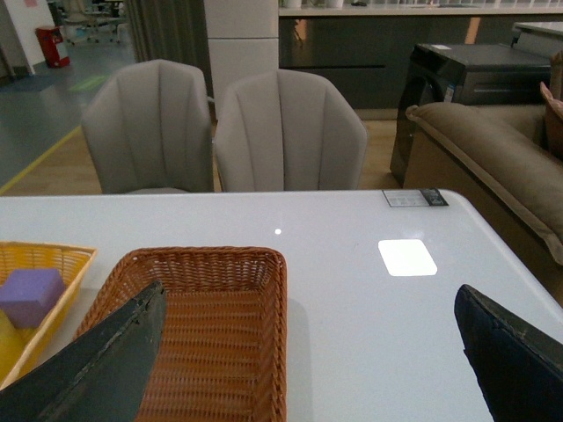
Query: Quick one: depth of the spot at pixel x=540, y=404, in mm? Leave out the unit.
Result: 71
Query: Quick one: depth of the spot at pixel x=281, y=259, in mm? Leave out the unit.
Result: 518
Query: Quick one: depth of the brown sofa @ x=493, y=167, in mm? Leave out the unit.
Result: 1147
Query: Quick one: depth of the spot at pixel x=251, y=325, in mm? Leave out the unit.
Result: 492
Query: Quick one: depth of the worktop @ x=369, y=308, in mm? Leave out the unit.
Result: 543
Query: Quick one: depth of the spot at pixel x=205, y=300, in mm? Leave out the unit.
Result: 531
